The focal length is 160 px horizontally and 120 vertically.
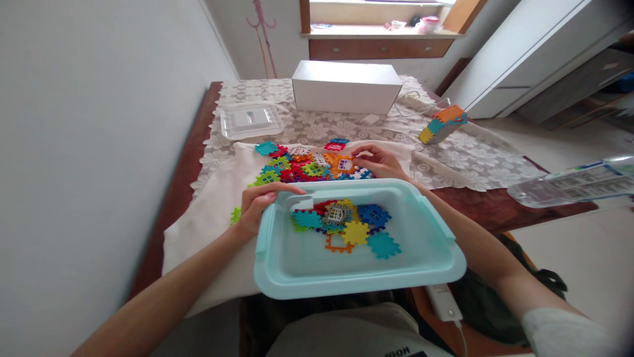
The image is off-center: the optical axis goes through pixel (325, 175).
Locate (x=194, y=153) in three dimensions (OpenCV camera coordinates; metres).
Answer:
(-0.369, -0.083, 0.443)

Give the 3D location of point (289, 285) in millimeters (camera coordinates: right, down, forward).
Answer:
(-36, 150, 162)

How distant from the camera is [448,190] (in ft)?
1.327

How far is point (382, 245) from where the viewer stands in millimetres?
295

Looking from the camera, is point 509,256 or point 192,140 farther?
point 192,140

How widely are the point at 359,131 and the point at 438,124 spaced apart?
0.220 m

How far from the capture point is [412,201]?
0.833 feet

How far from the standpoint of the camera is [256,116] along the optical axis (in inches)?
21.28

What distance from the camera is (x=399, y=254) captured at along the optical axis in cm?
27.9

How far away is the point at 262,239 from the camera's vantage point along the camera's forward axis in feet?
0.636

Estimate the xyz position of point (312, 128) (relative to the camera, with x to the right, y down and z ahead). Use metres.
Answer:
(-0.043, -0.211, 0.526)

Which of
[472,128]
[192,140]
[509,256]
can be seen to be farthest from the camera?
[472,128]

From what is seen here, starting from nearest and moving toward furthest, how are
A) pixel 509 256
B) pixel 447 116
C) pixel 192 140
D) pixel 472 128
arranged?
pixel 509 256 < pixel 447 116 < pixel 192 140 < pixel 472 128

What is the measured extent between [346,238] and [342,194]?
4.28 inches

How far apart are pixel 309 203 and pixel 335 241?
0.104m

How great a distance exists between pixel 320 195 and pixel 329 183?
1.45 inches

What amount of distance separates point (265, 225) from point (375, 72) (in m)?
0.691

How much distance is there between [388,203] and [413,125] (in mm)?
439

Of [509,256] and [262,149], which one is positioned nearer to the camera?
[509,256]

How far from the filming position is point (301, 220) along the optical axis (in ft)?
0.985

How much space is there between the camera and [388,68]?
1.833 feet

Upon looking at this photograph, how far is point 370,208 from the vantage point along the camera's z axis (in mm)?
331
